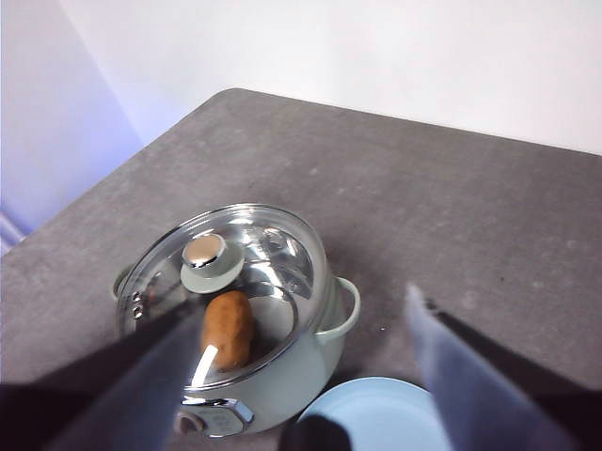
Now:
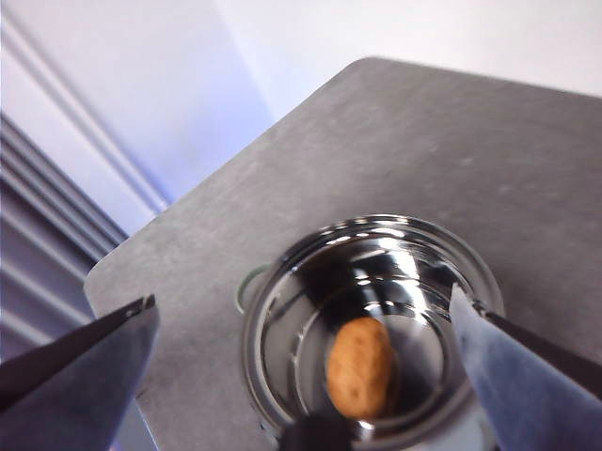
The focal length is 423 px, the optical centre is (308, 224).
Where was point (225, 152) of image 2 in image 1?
[95, 182]
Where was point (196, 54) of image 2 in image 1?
[59, 84]
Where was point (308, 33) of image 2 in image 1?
[174, 67]
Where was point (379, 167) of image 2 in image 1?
[243, 180]
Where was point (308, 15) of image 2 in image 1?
[174, 51]
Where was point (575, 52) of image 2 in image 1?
[385, 85]
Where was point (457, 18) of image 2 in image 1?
[299, 58]
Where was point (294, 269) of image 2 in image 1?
[169, 256]
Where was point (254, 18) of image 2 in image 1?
[120, 51]
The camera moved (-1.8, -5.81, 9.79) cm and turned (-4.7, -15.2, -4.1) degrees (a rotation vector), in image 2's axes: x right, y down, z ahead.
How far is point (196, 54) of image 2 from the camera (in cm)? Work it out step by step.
Match in image 1: (59, 84)
Lens distortion: small
Corrected for the turn = (59, 84) rotated by (4.7, 15.2, 4.1) degrees = (198, 49)
Shift in y = 49 - 54 = -5 px, too small to triangulate
Depth ~ 131.5 cm
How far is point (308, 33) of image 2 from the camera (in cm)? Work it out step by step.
Match in image 1: (174, 67)
Lens distortion: small
Corrected for the turn = (174, 67) rotated by (4.7, 15.2, 4.1) degrees = (300, 29)
Shift in x = 300 - 308 = -8 px, too small to triangulate
Depth ~ 109.1 cm
